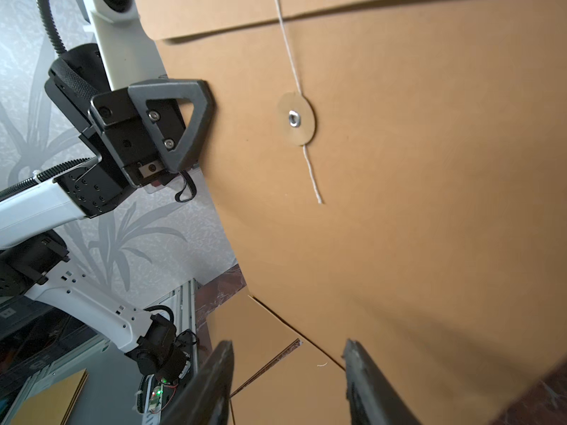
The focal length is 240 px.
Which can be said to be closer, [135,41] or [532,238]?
[532,238]

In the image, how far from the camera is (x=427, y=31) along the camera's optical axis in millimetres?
70

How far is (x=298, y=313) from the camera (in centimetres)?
23.9

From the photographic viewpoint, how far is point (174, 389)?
0.516m

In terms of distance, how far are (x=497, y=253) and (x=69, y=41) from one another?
2.701ft

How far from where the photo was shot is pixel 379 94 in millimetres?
88

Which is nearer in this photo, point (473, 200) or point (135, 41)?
point (473, 200)

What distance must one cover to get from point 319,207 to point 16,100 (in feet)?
2.592

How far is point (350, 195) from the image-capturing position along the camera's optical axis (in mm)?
121

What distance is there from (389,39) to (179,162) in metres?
0.166

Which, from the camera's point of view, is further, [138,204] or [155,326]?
[138,204]

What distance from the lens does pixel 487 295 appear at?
9.6 centimetres

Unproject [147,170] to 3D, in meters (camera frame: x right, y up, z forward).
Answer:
(-0.116, 0.033, 0.206)

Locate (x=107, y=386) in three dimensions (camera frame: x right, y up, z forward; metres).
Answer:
(-0.450, -0.416, 0.615)

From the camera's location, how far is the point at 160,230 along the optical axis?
29.74 inches

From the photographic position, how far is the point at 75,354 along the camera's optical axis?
777 mm

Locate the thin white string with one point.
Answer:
(314, 183)

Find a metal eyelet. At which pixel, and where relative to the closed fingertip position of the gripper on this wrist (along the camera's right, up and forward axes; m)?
(296, 118), offset (0.004, 0.093, 0.020)

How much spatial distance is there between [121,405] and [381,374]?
724 millimetres
